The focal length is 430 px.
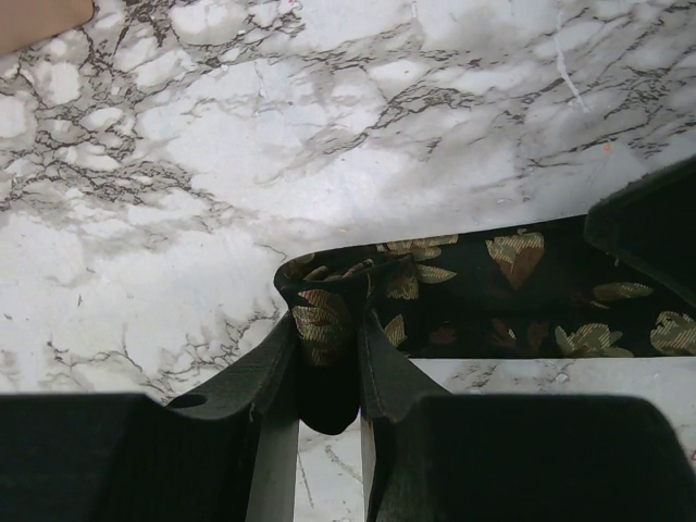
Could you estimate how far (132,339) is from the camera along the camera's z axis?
231 mm

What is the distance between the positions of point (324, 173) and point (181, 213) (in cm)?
7.8

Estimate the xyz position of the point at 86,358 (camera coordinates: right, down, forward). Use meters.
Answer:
(-0.151, 0.052, 0.240)

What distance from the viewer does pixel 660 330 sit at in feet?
0.527

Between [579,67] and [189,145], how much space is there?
0.175 m

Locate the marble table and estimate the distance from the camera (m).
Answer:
[327,141], 0.192 m

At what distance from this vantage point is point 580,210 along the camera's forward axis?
16.9 cm

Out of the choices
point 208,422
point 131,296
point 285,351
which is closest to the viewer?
point 208,422

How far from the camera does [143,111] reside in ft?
0.703

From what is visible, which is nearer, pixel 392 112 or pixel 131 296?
pixel 392 112

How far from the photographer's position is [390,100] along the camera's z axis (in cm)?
18.3

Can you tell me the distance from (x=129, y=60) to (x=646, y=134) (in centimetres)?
23.7

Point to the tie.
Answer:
(511, 294)

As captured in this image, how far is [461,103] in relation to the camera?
0.578ft

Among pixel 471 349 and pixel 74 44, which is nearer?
pixel 471 349

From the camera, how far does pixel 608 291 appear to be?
163 mm

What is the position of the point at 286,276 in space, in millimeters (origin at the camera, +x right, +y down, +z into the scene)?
(-23, 4, 153)

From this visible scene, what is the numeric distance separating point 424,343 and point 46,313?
217 mm

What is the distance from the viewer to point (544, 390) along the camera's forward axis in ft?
0.592
